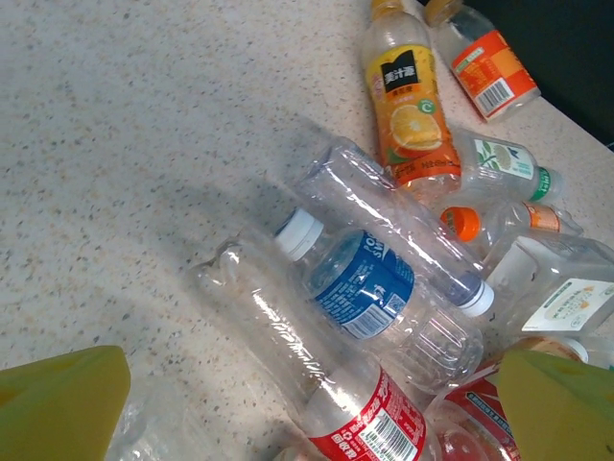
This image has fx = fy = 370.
**Question:** Project the fingertip-to-red-labelled bottle at pixel (x=369, y=427) vector onto the approach axis: how long is it?
A. 3.5 cm B. 6.4 cm
**Answer:** B. 6.4 cm

**Question:** how much do we translate the arm in the plane perpendicular to the gripper's axis to target the orange juice bottle at pixel (x=411, y=115)
A. left 7.9 cm; up 1.8 cm B. right 7.9 cm; up 1.8 cm
**Answer:** B. right 7.9 cm; up 1.8 cm

**Question:** What two moves in the plane perpendicular to the gripper's axis would put the TCP in line with the red-labelled bottle at pixel (x=369, y=427)?
A. left 3.2 cm; up 11.5 cm B. right 3.2 cm; up 11.5 cm C. left 3.2 cm; down 11.5 cm D. right 3.2 cm; down 11.5 cm
**Answer:** D. right 3.2 cm; down 11.5 cm

**Question:** Does the blue-labelled bottle at pixel (x=365, y=284) sit on the left-hand side of the gripper in this picture?
A. Yes B. No
**Answer:** B. No

**Question:** How far in the gripper's pointing direction does the orange juice bottle at pixel (x=411, y=115) lie beyond the fingertips?
A. 8.3 cm B. 14.3 cm C. 4.8 cm D. 24.7 cm
**Answer:** D. 24.7 cm

**Question:** how much further does the gripper need to advance to be level with the blue-labelled bottle at pixel (x=365, y=284)
A. 23.7 cm B. 12.1 cm
**Answer:** B. 12.1 cm

